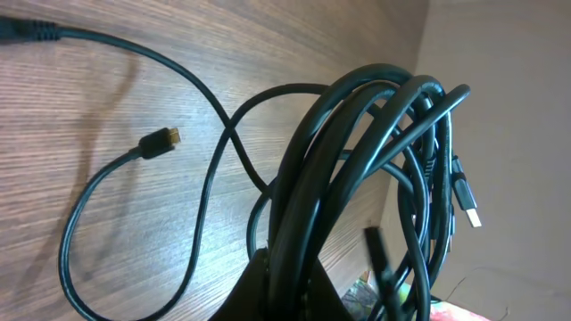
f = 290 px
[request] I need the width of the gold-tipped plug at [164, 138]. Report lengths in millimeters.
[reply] 16 millimeters
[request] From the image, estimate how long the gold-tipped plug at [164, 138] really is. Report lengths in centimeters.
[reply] 2.8 centimeters
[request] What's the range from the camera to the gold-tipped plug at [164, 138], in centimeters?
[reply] 21.1 centimeters
